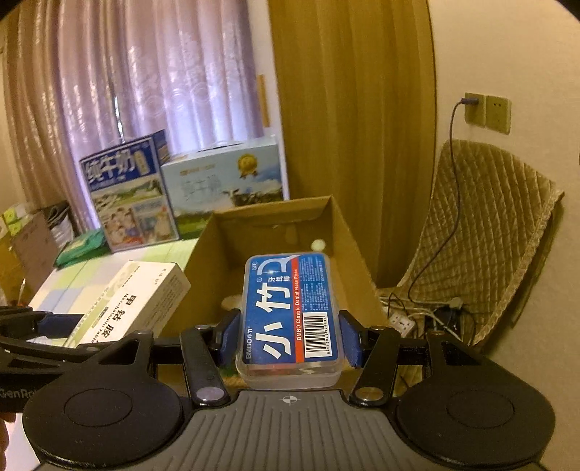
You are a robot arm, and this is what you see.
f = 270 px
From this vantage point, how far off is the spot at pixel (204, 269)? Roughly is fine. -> Roughly 39 cm from the viewpoint.
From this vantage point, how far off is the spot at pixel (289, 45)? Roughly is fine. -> Roughly 56 cm from the viewpoint.
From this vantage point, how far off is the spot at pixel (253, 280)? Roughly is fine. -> Roughly 15 cm from the viewpoint.
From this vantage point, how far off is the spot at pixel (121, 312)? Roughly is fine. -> Roughly 16 cm from the viewpoint.
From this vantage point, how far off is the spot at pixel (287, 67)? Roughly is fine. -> Roughly 60 cm from the viewpoint.
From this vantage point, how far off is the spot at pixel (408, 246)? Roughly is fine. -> Roughly 96 cm from the viewpoint.
